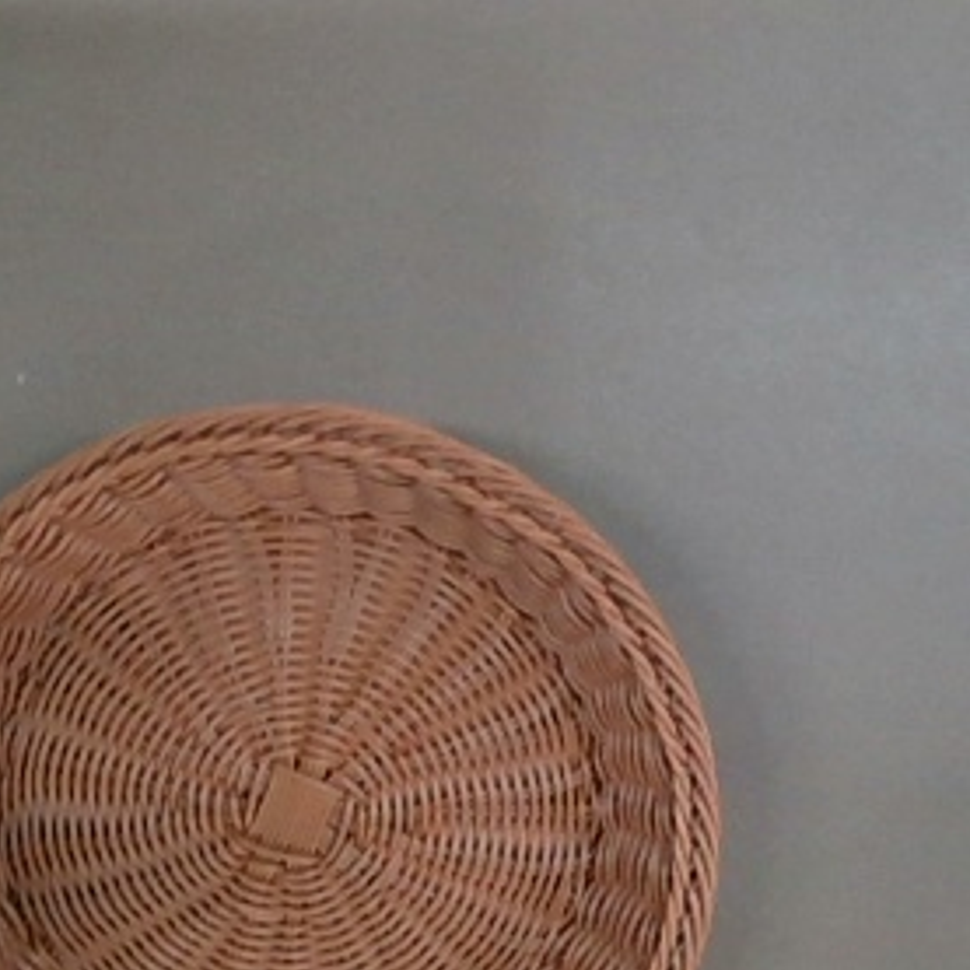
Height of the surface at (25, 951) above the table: 1.9 cm
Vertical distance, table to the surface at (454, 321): 0.0 cm
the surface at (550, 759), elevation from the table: 1.6 cm
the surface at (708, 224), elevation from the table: 0.0 cm
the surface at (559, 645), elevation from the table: 2.4 cm
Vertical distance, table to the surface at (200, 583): 1.8 cm
